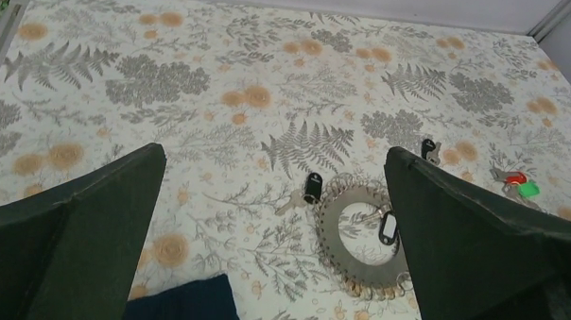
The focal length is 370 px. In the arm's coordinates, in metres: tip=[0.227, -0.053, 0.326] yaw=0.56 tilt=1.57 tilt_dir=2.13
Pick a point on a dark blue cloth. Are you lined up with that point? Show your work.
Dark blue cloth: pixel (199, 305)
Spot straight below the gripper: (206, 306)
Gap right in the picture ≈ -0.007 m
Gap up in the picture ≈ 0.001 m
Picture right, in the arm's axes = (cos(yaw), sin(yaw)) = (cos(0.56), sin(0.56)) = (0.847, 0.531)
Picture up, in the arm's axes = (-sin(yaw), cos(yaw)) = (-0.531, 0.847)
Move = gap right × picture right + gap up × picture up = -0.007 × (0.847, 0.531) + 0.001 × (-0.531, 0.847) = (-0.006, -0.003) m
Target = tip + move = (0.227, -0.053) + (-0.006, -0.003) = (0.221, -0.056) m
Length of the move = √((-0.006)² + (-0.003)²) = 0.007 m
Lined up (within 0.02 m)? 0.007 < 0.02, so yes
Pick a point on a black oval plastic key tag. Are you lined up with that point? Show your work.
Black oval plastic key tag: pixel (313, 183)
Spot straight below the gripper: (206, 306)
Gap right in the picture ≈ 0.128 m
Gap up in the picture ≈ 0.165 m
Picture right, in the arm's axes = (cos(yaw), sin(yaw)) = (cos(0.56), sin(0.56)) = (0.847, 0.531)
Picture up, in the arm's axes = (-sin(yaw), cos(yaw)) = (-0.531, 0.847)
Move = gap right × picture right + gap up × picture up = 0.128 × (0.847, 0.531) + 0.165 × (-0.531, 0.847) = (0.021, 0.208) m
Target = tip + move = (0.227, -0.053) + (0.021, 0.208) = (0.248, 0.155) m
Length of the move = √(0.021² + 0.208²) = 0.209 m
Lined up (within 0.02 m)? 0.209 ≥ 0.02, so no
